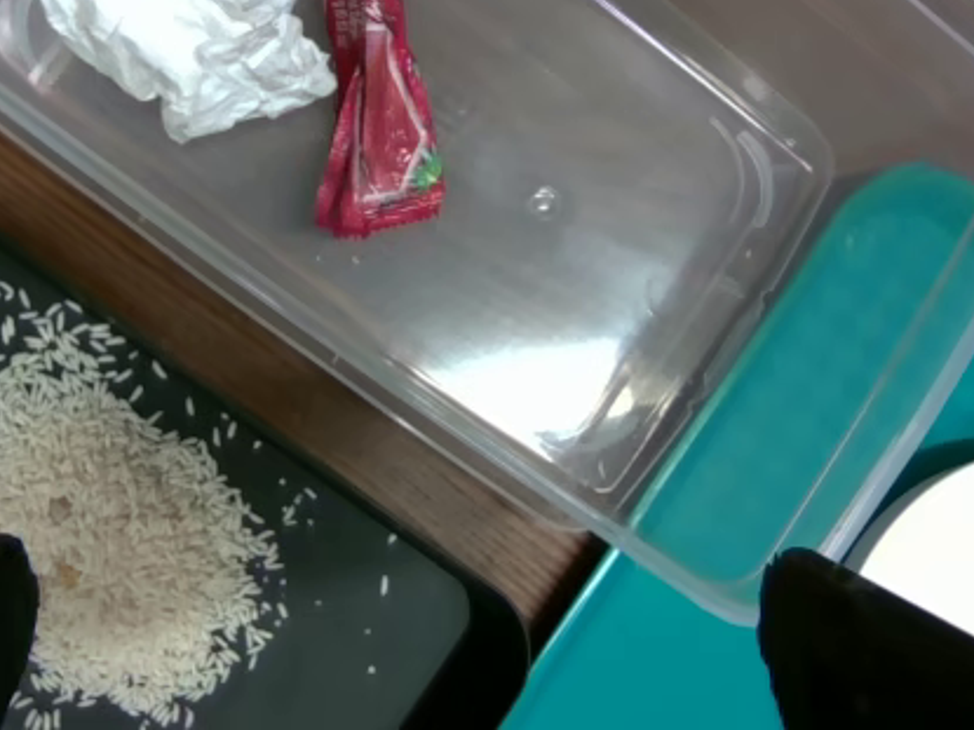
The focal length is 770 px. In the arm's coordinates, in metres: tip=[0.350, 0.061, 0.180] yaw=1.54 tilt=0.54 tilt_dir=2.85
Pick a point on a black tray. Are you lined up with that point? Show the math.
Black tray: pixel (388, 625)
Spot straight below the gripper: (320, 436)
Error right in the picture ~ 0.026 m
Error up in the picture ~ -0.068 m
Picture right, in the arm's axes = (cos(yaw), sin(yaw)) = (cos(1.54), sin(1.54)) = (0.031, 1.000)
Picture up, in the arm's axes = (-sin(yaw), cos(yaw)) = (-1.000, 0.031)
Move = error right * picture right + error up * picture up = 0.026 * (0.031, 1.000) + (-0.068) * (-1.000, 0.031) = (0.069, 0.024) m
Goal = tip + move = (0.350, 0.061) + (0.069, 0.024) = (0.419, 0.085) m
Length of the move = sqrt(0.069**2 + 0.024**2) = 0.073 m
Lined up (within 0.02 m)? 0.073 >= 0.02, so no
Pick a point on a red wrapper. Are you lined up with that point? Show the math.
Red wrapper: pixel (379, 109)
Spot straight below the gripper: (320, 436)
Error right in the picture ~ 0.015 m
Error up in the picture ~ 0.108 m
Picture right, in the arm's axes = (cos(yaw), sin(yaw)) = (cos(1.54), sin(1.54)) = (0.031, 1.000)
Picture up, in the arm's axes = (-sin(yaw), cos(yaw)) = (-1.000, 0.031)
Move = error right * picture right + error up * picture up = 0.015 * (0.031, 1.000) + 0.108 * (-1.000, 0.031) = (-0.108, 0.018) m
Goal = tip + move = (0.350, 0.061) + (-0.108, 0.018) = (0.242, 0.079) m
Length of the move = sqrt((-0.108)**2 + 0.018**2) = 0.109 m
Lined up (within 0.02 m)? 0.109 >= 0.02, so no
